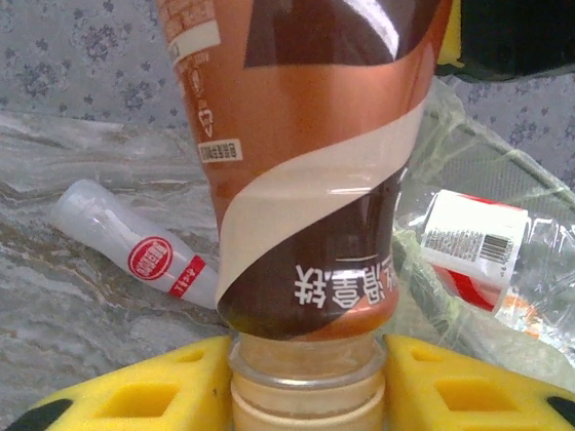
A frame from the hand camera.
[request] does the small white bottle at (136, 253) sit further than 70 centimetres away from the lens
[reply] No
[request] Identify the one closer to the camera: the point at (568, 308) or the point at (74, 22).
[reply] The point at (568, 308)
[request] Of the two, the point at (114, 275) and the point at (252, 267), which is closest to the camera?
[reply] The point at (252, 267)
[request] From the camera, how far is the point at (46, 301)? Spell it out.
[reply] Thirty-six centimetres
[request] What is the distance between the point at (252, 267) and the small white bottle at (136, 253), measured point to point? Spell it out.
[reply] Thirty-four centimetres
